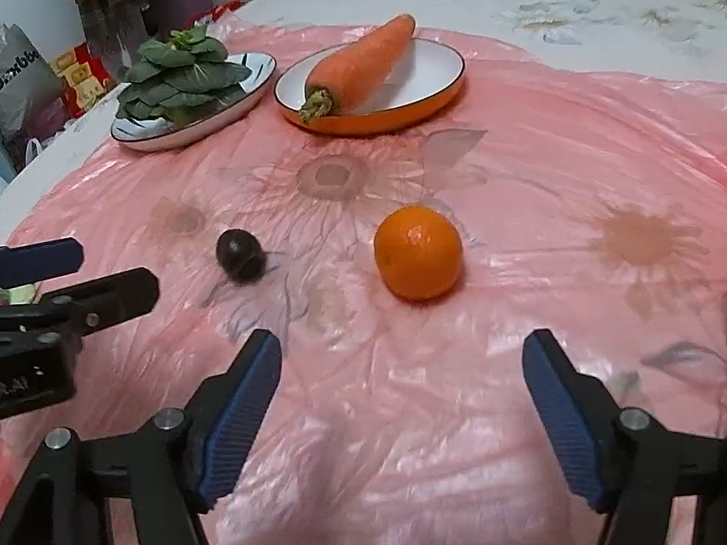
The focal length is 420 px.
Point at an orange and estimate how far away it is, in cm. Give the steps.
Position in the image: (419, 248)
Edge pixels: (401, 208), (436, 297)
Apparent size = sqrt((436 - 401)^2 + (297 - 208)^2) = 96 px
True size: about 4.4 cm
Distance from the camera = focal length * true size / apparent size = 420 * 4.4 / 96 = 19.3 cm
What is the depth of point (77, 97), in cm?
124.4
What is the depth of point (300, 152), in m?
0.298
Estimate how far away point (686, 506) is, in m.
0.106
